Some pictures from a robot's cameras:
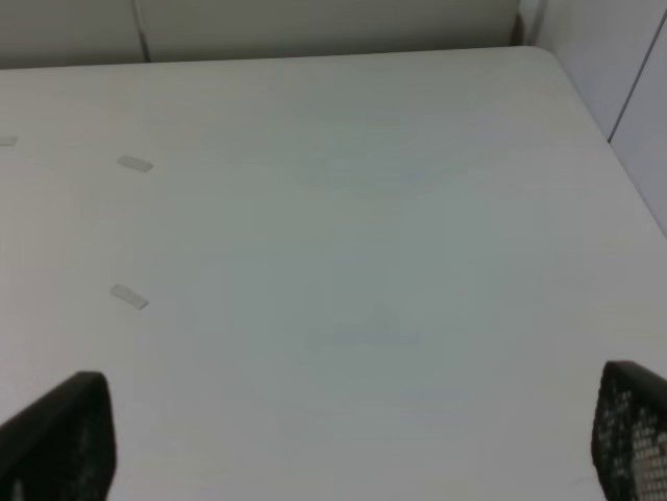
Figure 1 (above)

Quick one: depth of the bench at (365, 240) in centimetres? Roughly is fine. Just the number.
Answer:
52
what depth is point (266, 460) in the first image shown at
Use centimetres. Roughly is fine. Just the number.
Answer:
39
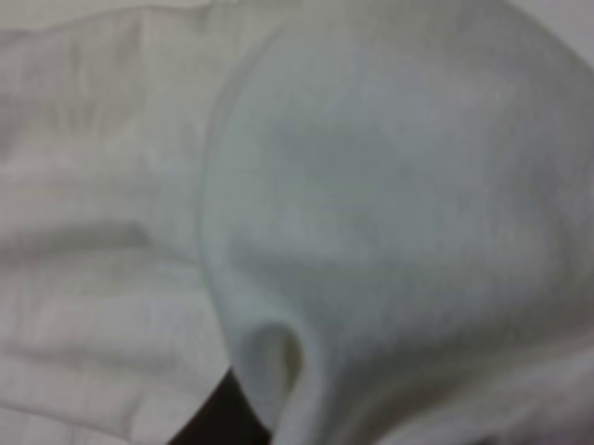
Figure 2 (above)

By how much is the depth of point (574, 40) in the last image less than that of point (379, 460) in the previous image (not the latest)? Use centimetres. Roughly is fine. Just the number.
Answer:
20
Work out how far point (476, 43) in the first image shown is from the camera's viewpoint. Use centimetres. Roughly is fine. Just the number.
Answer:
76
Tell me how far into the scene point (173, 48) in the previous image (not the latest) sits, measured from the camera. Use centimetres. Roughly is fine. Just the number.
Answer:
71
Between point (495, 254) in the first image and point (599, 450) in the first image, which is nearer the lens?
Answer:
point (599, 450) in the first image
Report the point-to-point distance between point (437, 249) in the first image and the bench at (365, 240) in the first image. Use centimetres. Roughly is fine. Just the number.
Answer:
6
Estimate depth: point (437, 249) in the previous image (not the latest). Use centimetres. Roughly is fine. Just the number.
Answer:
51
